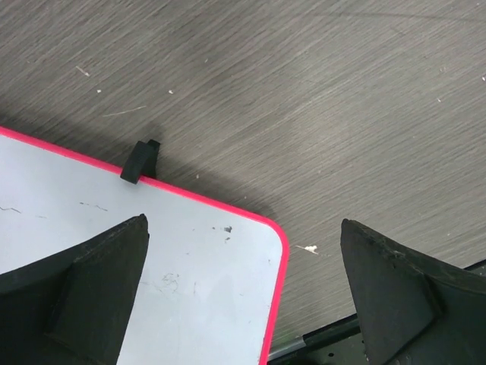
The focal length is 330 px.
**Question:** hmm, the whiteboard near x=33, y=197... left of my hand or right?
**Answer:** left

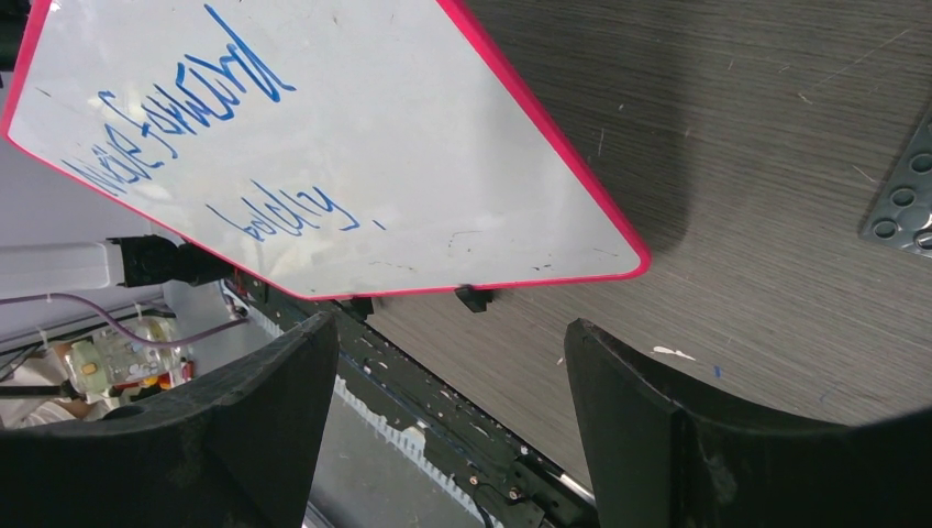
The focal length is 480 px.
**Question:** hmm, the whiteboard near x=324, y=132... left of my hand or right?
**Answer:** left

